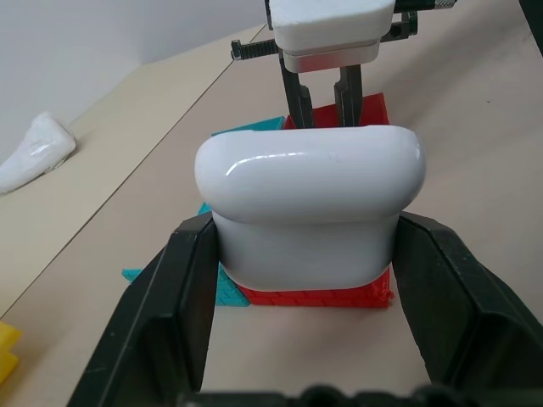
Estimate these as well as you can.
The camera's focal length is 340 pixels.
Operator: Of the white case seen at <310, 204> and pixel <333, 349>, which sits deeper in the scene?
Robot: pixel <333, 349>
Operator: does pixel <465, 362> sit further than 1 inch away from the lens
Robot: Yes
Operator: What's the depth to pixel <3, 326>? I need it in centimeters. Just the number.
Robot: 19.4
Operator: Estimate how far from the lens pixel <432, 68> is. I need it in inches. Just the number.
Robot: 11.3
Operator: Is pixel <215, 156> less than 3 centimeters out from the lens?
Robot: No
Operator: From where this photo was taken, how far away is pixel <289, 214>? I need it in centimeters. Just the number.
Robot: 7.6
